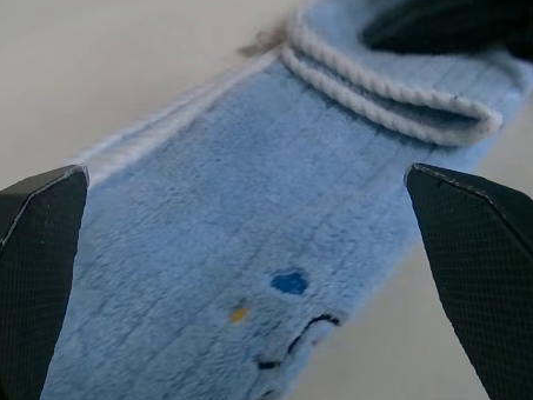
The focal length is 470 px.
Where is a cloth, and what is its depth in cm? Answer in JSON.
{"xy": [250, 215], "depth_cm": 16.1}
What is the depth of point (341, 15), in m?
0.249
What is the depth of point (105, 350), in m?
0.124
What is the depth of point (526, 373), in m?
0.064
